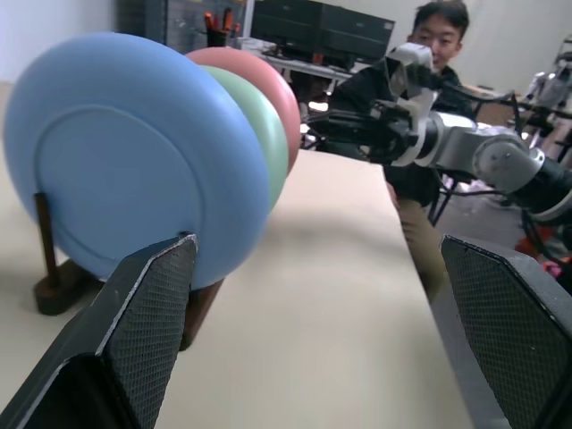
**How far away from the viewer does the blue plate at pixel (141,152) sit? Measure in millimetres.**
~208 mm

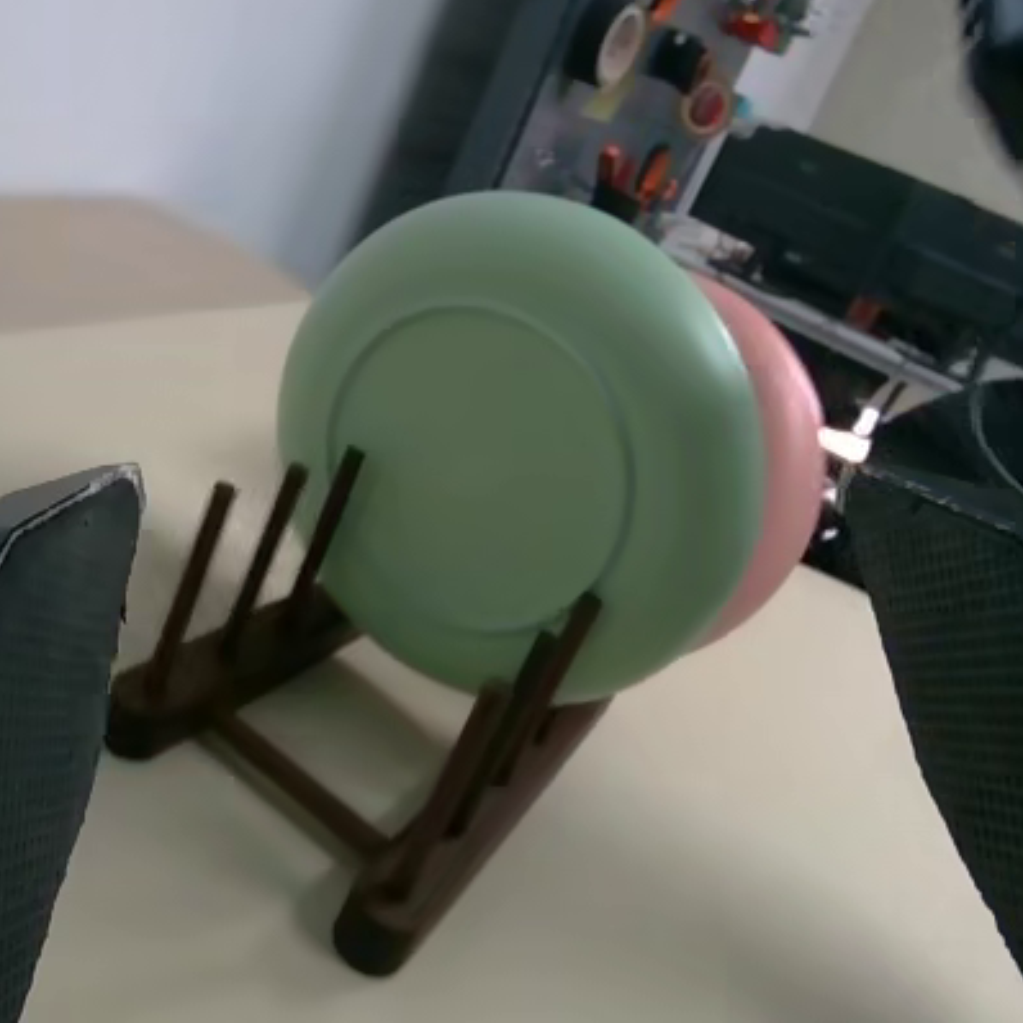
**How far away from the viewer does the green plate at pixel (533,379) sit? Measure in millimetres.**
~331 mm

